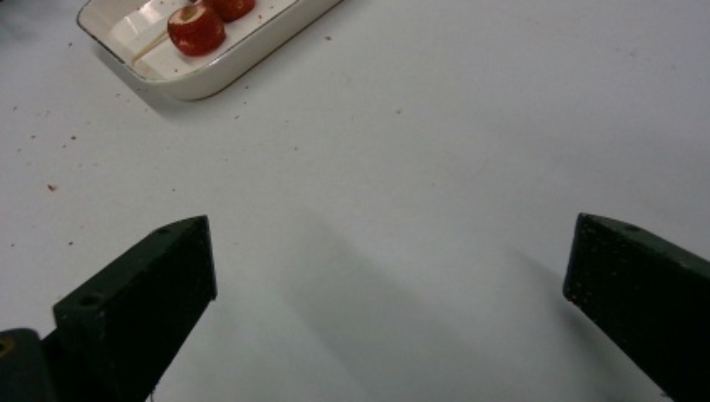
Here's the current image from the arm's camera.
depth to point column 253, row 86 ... 0.18 m
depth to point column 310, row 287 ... 0.12 m
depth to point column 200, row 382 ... 0.11 m
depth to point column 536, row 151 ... 0.13 m
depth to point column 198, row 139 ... 0.17 m
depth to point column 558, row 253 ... 0.11 m
